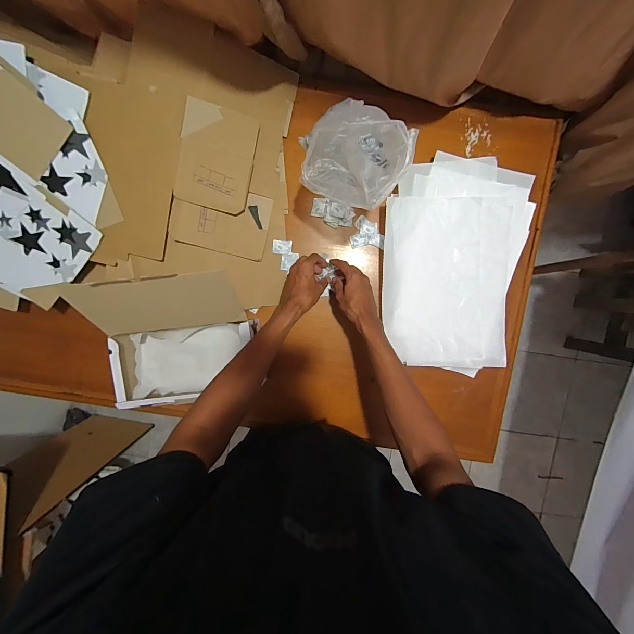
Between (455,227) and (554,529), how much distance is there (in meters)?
1.651

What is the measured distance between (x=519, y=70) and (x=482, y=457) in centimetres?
76.5

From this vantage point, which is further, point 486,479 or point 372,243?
point 486,479

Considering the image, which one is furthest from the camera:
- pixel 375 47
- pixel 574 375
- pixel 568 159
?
pixel 574 375

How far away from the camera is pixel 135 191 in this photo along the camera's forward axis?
57.0 centimetres

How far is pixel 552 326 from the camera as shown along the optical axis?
136.4 cm

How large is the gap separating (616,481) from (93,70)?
1.446 metres

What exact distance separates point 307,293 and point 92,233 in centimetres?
43.2

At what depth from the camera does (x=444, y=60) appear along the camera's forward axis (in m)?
0.455

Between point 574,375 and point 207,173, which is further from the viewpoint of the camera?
point 574,375

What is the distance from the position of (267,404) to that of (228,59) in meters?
0.689

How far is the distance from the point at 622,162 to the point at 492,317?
35.3 cm

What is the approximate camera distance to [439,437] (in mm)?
424

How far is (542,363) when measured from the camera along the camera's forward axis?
1396 millimetres

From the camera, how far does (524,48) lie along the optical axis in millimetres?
457

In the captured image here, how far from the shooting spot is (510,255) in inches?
25.46

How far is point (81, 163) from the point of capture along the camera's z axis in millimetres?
552

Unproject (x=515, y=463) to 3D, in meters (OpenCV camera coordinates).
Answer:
(0.969, 0.717, 1.467)

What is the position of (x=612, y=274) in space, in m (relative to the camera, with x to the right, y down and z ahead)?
(1.206, -0.173, 1.225)

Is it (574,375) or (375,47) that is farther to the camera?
(574,375)

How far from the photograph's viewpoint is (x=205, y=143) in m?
0.571

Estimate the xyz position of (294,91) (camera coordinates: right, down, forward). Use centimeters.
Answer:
(-4.7, -46.7, 62.1)

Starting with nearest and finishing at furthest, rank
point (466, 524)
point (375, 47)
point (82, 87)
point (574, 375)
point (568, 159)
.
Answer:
point (466, 524), point (375, 47), point (82, 87), point (568, 159), point (574, 375)
